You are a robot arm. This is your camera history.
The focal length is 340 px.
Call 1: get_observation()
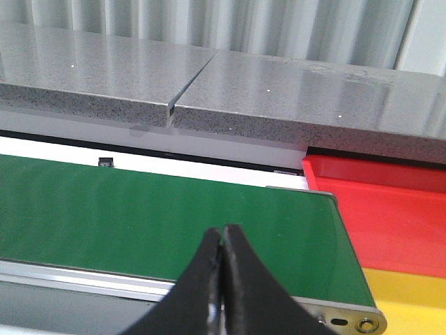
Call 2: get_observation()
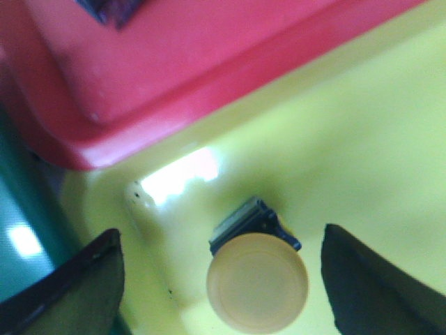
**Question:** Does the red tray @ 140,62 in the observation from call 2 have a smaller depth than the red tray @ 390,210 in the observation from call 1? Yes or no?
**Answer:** yes

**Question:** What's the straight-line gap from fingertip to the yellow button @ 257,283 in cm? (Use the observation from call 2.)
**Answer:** 2.2

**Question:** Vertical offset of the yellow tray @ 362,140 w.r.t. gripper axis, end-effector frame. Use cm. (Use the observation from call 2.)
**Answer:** 1.2 up

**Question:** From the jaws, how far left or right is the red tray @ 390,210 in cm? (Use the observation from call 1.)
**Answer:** 23.4 right

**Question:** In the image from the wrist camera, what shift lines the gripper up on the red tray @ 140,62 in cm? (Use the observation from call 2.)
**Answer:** 5.1 left; 5.3 up

